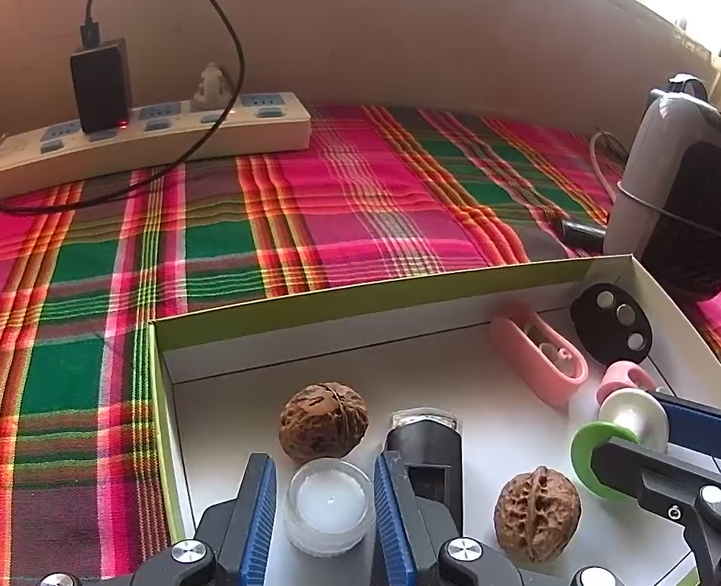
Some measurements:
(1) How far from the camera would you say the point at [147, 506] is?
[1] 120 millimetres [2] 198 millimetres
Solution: 1
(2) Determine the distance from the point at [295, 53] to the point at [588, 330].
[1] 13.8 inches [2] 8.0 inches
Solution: 1
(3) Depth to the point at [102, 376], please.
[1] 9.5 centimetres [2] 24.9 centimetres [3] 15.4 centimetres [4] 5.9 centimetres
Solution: 3
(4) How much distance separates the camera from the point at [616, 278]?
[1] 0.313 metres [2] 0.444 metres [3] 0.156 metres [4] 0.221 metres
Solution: 4
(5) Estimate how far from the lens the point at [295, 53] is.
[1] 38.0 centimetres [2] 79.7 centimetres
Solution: 1
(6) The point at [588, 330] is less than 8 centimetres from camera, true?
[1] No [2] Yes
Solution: 1
